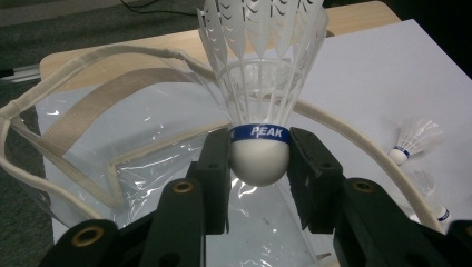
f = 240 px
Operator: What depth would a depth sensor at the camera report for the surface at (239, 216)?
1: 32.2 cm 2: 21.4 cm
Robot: 1
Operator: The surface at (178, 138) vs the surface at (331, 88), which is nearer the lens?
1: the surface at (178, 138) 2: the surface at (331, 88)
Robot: 1
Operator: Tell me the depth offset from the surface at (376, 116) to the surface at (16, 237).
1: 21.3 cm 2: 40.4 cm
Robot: 2
